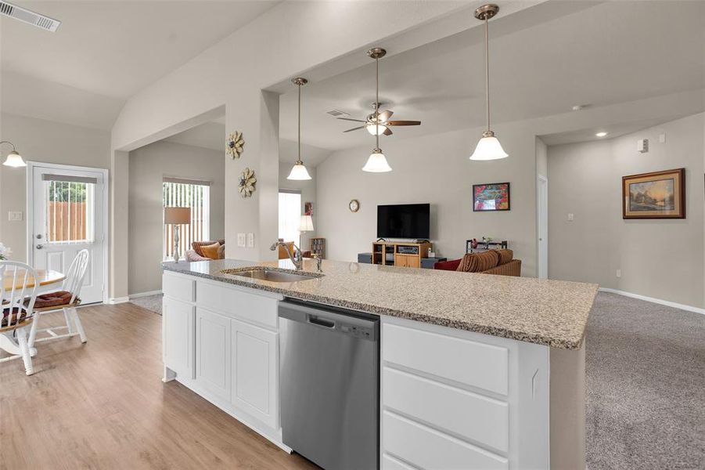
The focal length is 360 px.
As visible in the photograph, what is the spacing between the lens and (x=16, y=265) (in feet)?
8.66

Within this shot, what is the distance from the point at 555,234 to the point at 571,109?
2.34 meters

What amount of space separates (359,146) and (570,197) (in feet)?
13.4

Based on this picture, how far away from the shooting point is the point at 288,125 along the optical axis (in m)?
5.94

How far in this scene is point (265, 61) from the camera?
9.59 ft

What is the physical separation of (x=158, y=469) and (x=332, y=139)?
19.7 ft

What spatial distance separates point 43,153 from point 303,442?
5408mm

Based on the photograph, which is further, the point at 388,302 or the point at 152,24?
the point at 152,24

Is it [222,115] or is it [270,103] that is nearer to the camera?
[270,103]

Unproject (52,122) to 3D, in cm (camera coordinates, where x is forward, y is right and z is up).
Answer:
(488, -409, 153)

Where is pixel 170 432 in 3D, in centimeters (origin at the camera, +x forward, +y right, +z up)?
(203, -103, -112)

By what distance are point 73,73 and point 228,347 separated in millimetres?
4050

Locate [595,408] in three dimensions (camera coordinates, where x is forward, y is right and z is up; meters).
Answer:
(2.28, 1.55, -1.11)

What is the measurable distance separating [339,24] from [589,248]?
18.9 ft

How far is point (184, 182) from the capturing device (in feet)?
20.3

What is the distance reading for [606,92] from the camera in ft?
14.3

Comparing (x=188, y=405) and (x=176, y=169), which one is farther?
(x=176, y=169)

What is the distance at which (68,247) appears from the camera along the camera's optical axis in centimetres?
507

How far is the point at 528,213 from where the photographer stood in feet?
17.9

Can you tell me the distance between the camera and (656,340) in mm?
3578

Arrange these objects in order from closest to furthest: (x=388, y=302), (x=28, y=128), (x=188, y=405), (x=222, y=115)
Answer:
1. (x=388, y=302)
2. (x=188, y=405)
3. (x=222, y=115)
4. (x=28, y=128)

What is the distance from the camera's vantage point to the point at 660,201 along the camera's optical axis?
5.14 m

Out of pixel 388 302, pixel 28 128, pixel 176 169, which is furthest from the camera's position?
pixel 176 169
